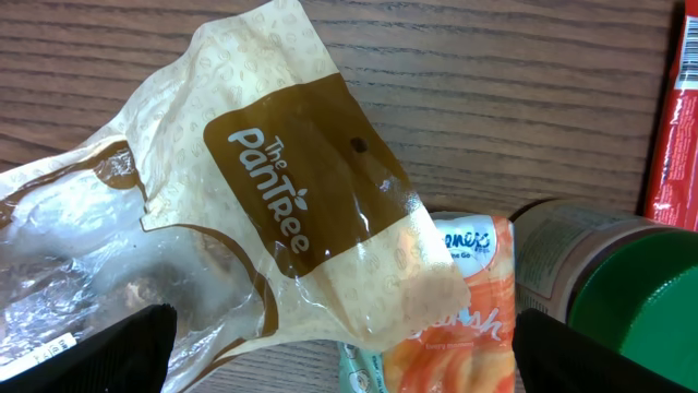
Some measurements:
How should I move — left/right, up/down — so the gripper aims at the green-lidded jar?
Right: 87 millimeters and up: 2 millimeters

